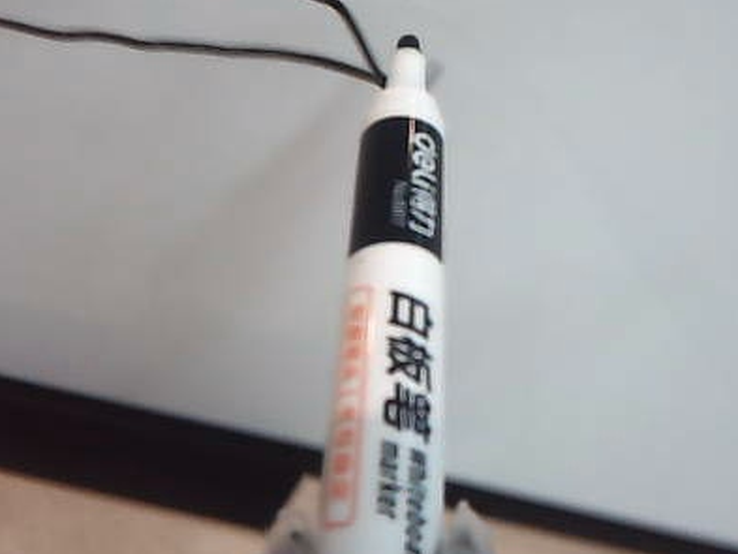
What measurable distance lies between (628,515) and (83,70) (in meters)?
0.221

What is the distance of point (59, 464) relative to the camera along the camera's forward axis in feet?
1.051

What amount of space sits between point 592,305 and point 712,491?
0.083 meters

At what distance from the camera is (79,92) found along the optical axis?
247 millimetres

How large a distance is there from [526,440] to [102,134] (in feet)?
0.533

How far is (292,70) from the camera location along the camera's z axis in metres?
0.222

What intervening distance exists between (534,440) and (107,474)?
0.149 m

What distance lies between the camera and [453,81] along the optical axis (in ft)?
0.687

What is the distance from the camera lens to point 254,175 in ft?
0.810

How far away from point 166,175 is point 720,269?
0.159 m

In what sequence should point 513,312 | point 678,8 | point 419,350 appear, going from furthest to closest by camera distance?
point 513,312 → point 678,8 → point 419,350

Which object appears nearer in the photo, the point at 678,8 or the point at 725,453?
the point at 678,8

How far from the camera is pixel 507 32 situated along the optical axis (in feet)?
0.647

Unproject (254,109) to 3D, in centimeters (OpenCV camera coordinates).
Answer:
(-3.1, -4.5, 23.3)

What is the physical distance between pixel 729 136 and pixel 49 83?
7.25 inches

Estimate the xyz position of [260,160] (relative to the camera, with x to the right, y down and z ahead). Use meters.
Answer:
(-0.031, -0.033, 0.243)

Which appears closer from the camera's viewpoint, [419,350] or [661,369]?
[419,350]

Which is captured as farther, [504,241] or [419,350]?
[504,241]

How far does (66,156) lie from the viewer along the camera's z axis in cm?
26.4

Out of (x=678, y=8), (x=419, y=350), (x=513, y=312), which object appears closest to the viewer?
(x=419, y=350)

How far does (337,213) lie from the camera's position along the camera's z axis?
0.810 feet

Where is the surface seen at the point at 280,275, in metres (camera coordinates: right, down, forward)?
(-0.027, -0.001, 0.268)

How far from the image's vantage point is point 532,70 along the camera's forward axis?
20.1cm
